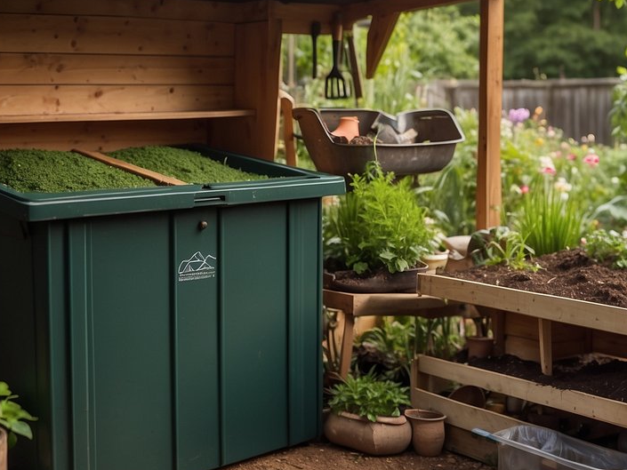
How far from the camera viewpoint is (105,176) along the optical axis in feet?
12.4

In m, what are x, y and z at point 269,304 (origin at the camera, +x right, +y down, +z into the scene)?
(-0.18, 0.28, 3.97)

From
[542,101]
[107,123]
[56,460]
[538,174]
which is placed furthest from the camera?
[542,101]

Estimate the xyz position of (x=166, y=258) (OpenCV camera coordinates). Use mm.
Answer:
(-541, 88, 3618)

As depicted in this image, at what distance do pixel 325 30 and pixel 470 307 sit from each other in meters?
1.73

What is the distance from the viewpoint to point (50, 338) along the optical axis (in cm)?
333

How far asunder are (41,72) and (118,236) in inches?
43.6

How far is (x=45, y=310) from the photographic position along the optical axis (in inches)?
130

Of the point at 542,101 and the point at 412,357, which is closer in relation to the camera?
the point at 412,357

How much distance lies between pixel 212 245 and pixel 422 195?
3.35m

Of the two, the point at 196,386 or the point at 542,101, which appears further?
the point at 542,101

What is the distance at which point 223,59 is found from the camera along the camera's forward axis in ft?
15.7

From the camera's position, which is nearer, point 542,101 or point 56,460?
point 56,460

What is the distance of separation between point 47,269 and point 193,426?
899 millimetres

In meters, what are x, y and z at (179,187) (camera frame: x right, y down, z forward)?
(-0.49, -0.18, 3.60)

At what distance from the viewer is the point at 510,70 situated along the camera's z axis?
21905mm

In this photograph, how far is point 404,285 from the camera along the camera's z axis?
4.37 m

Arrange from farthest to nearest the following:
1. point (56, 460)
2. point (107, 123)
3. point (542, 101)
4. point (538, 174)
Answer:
point (542, 101) > point (538, 174) > point (107, 123) > point (56, 460)

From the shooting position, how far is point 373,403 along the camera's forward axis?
4.16 meters

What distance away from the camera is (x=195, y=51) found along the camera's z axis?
15.3 ft

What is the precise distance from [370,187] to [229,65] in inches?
40.4

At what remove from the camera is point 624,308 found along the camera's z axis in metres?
3.55

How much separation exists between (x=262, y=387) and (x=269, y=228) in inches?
25.6
